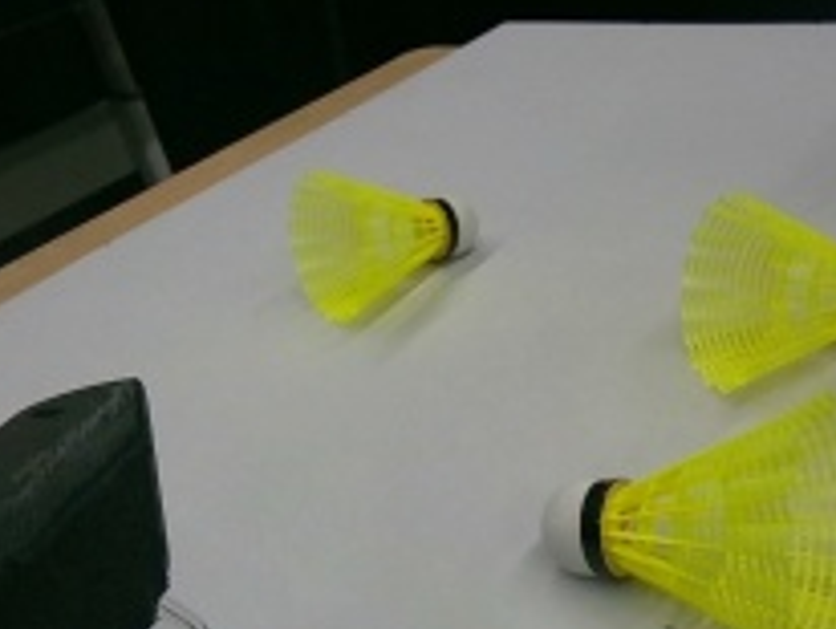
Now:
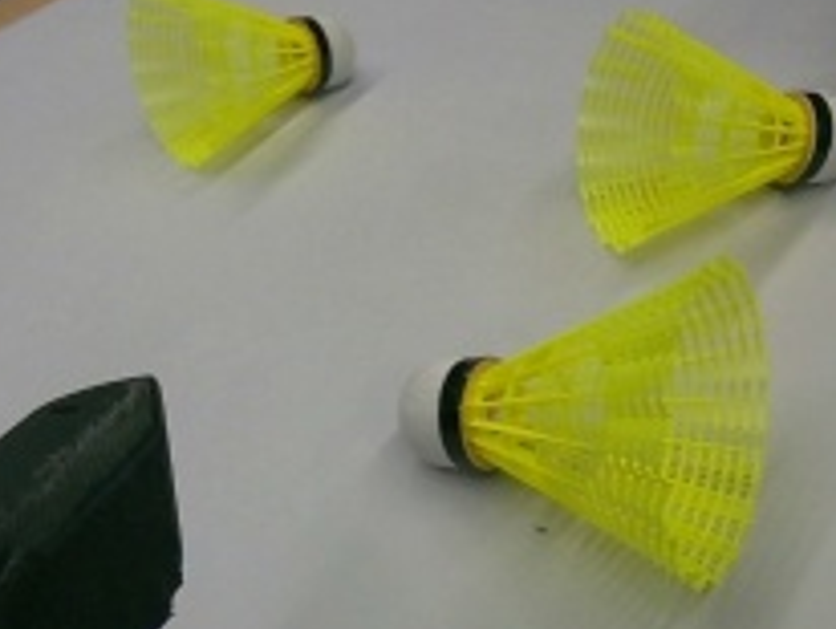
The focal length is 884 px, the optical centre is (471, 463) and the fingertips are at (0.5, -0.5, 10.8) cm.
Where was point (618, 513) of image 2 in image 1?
[748, 606]
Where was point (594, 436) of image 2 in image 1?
[723, 539]
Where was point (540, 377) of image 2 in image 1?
[671, 493]
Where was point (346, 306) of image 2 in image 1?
[483, 439]
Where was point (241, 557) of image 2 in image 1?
out of view
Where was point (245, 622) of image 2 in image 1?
out of view
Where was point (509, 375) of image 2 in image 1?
[642, 492]
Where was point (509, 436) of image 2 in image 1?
[643, 543]
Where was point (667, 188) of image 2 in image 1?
[763, 337]
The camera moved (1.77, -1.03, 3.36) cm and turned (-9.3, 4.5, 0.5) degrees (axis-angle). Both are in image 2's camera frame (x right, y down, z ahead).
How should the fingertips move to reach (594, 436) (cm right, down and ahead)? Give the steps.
In image 1: (723, 539)
Lens distortion: small
With the camera's turn undone = (723, 539) rotated by (9.3, -4.5, -0.5) degrees = (649, 393)
Disparity in x = 649 - 594 = 55 px
Pixels from centre = 649 - 471 = 178 px
Depth = (focal length * move right - pixels from centre * move ahead) / disparity = (884 * 1.77 - 178 * 3.36) / 55 = (1564.68 - 598.08) / 55 = 966.6 / 55 = 17.6 cm
Right of the camera = (x - centre x) * depth / focal length = (594 - 471) * 17.6 / 884 = 2.4 cm
Down from the camera = (y - centre y) * depth / focal length = (436 - 463) * 17.6 / 884 = -0.5 cm
From the fingertips = (right, down, depth) - fingertips = (2.4, -0.5, 17.6) - (0.5, -0.5, 10.8) = (1.9, 0.0, 6.8) cm
Between the fingers? no
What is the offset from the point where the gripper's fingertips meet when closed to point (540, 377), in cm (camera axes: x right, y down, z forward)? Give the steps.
In image 1: (671, 493)
Lens distortion: small
With the camera's turn undone = (671, 493) rotated by (9.3, -4.5, -0.5) degrees = (600, 348)
Disparity in x = 600 - 540 = 60 px
Pixels from centre = 600 - 471 = 129 px
Depth = (focal length * move right - pixels from centre * move ahead) / disparity = (884 * 1.77 - 129 * 3.36) / 60 = (1564.68 - 433.44) / 60 = 1131.24 / 60 = 18.9 cm
Right of the camera = (x - centre x) * depth / focal length = (540 - 471) * 18.9 / 884 = 1.5 cm
Down from the camera = (y - centre y) * depth / focal length = (377 - 463) * 18.9 / 884 = -1.8 cm
From the fingertips = (right, down, depth) - fingertips = (1.5, -1.8, 18.9) - (0.5, -0.5, 10.8) = (1.0, -1.3, 8.1) cm
Between the fingers? no
